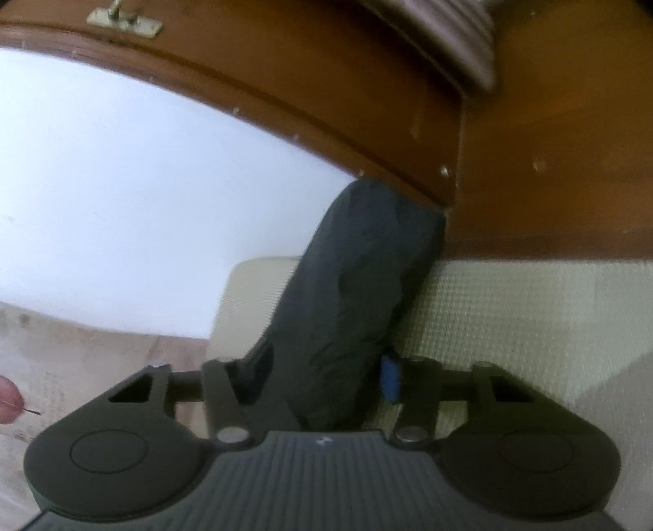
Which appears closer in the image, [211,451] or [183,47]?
[211,451]

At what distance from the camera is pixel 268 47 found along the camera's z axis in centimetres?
47.9

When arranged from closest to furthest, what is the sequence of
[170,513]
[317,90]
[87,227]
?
[170,513], [87,227], [317,90]

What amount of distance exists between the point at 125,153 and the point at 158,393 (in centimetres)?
49.6

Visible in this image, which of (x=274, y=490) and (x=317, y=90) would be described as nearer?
(x=274, y=490)

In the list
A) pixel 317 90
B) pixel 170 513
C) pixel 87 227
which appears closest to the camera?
pixel 170 513

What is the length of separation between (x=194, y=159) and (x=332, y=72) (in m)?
0.35

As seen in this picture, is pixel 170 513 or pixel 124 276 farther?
pixel 124 276

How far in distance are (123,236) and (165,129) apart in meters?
0.20

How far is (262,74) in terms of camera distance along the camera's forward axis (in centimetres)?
47.3

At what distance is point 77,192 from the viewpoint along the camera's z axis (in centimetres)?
36.0

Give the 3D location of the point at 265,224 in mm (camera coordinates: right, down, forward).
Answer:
(-101, -90, 517)

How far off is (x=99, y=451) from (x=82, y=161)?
533 mm

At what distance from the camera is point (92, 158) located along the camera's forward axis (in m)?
0.37

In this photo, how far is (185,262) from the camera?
17.88 inches

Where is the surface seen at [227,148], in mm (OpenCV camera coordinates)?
(-170, -226, 484)

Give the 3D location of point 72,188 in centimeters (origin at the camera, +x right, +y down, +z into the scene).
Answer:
(-41.4, -14.4, 35.5)

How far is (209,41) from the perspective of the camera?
0.43m

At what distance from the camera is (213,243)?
476 millimetres

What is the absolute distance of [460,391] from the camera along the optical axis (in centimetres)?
7.7

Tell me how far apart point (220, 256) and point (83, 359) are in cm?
29.4

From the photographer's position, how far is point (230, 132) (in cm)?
48.7

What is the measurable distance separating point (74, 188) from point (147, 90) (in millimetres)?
218
